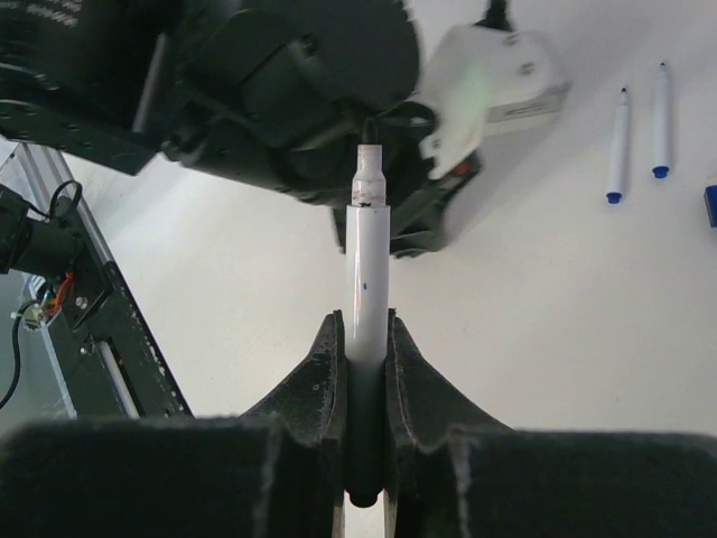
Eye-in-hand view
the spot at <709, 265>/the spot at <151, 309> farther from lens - the spot at <151, 309>
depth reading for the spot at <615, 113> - 333 mm
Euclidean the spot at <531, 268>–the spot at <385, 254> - 259 mm
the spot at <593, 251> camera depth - 316 mm
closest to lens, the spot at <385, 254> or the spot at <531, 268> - the spot at <385, 254>
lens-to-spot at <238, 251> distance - 476 mm
